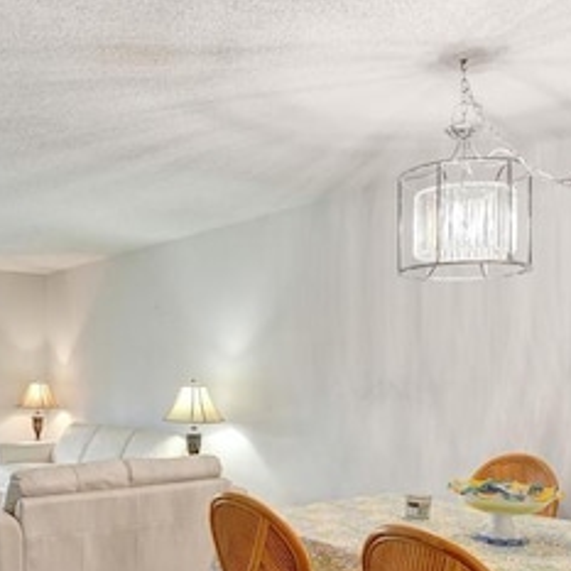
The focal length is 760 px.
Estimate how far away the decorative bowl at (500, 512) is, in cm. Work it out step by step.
Edge pixels: (453, 487), (559, 494)
Real span ≈ 34.7 cm
Span in pixels = sqrt((559 - 453)^2 + (494 - 487)^2) = 106 px
Distance from the camera = focal length * real span / span in pixels = 760 * 34.7 / 106 = 248.8 cm
